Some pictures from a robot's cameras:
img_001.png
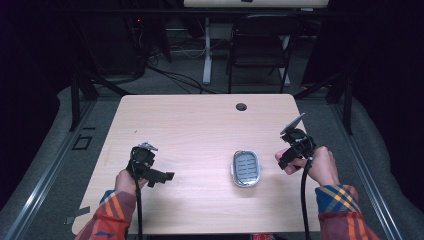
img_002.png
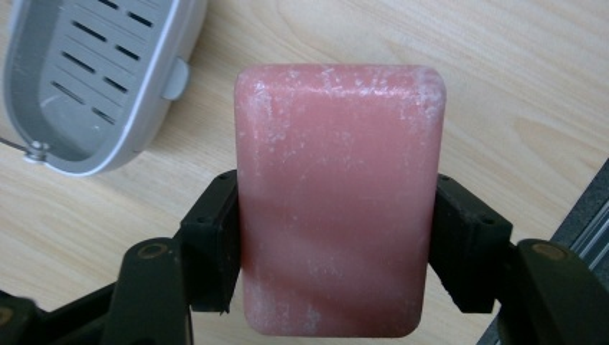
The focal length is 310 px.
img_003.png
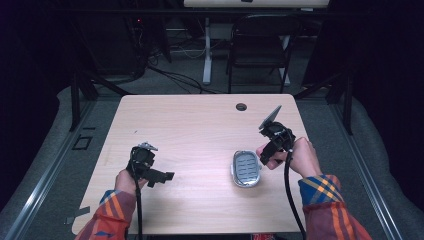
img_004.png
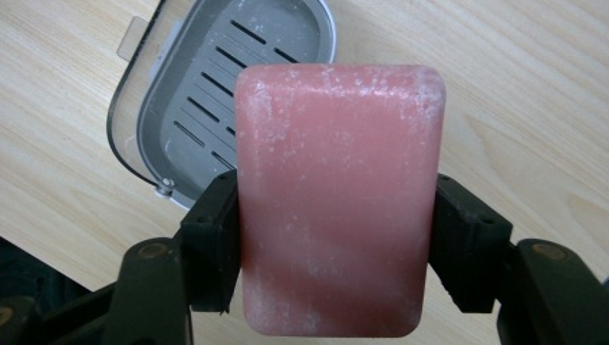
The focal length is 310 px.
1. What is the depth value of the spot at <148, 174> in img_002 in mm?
about 197 mm
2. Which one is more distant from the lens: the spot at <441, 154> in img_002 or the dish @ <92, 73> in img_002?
the spot at <441, 154> in img_002
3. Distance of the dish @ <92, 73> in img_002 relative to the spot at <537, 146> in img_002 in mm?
about 246 mm
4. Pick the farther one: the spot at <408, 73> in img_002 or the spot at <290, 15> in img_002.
the spot at <290, 15> in img_002
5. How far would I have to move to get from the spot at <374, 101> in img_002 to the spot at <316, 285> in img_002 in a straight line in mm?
about 43 mm
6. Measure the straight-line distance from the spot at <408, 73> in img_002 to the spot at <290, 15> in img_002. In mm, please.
about 135 mm
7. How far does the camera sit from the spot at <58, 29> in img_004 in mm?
about 207 mm
